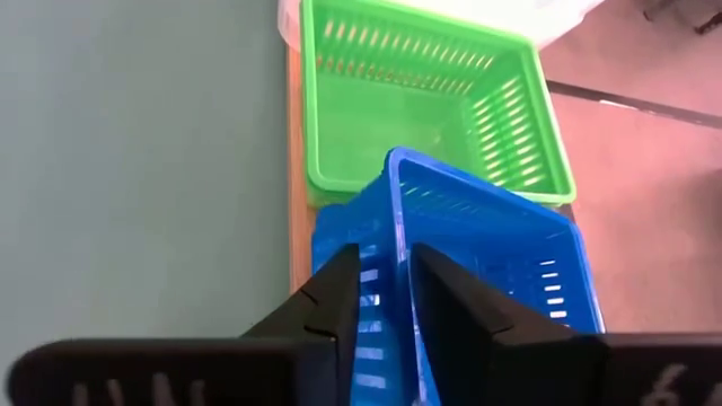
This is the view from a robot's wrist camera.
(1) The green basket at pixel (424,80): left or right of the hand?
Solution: The answer is right.
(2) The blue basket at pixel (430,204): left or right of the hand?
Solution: The answer is right.
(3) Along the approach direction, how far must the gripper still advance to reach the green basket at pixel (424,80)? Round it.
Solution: Close to 0.18 m.
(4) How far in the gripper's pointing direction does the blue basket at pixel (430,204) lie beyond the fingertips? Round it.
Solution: Around 0.05 m to go.
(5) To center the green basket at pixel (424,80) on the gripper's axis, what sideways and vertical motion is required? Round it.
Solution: It's 0.03 m to the right and 0.04 m up in the gripper's frame.
